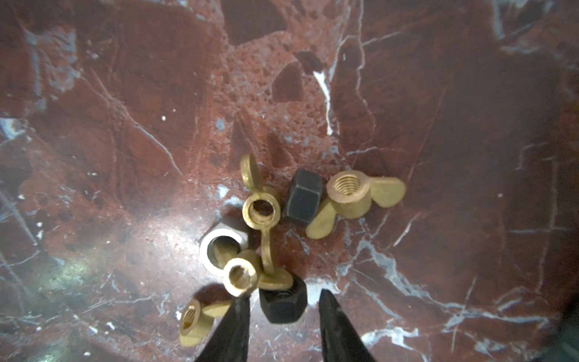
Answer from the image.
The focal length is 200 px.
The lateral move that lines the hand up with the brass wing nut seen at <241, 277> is 2 cm left.
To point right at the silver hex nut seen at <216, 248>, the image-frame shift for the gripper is up.
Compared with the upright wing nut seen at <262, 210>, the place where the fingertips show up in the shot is lower.
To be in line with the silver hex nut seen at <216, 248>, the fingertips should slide 3 cm left.
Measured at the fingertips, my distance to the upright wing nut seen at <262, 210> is 4 cm.
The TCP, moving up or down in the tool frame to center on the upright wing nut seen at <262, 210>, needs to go 3 cm up.
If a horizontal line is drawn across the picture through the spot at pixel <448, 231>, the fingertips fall below it.
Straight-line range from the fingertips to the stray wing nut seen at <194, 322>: 5 cm.
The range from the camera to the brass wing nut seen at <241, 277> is 9 cm.
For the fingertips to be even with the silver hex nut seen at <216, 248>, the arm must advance 1 cm.
